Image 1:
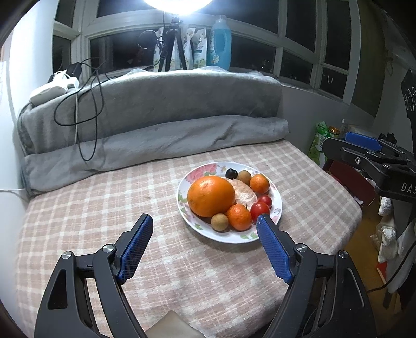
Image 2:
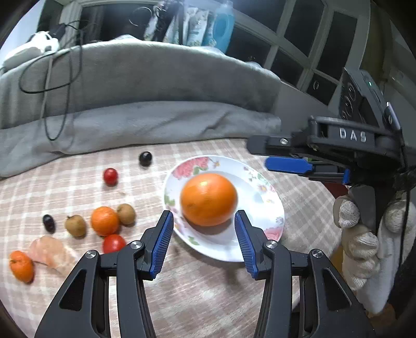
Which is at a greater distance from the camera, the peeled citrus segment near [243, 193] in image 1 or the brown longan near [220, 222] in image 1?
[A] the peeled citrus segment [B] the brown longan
A
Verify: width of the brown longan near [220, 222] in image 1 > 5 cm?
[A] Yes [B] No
B
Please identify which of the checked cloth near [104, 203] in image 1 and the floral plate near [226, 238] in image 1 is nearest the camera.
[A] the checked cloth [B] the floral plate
B
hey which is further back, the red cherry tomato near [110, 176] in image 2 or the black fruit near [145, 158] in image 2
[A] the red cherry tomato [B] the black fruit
B
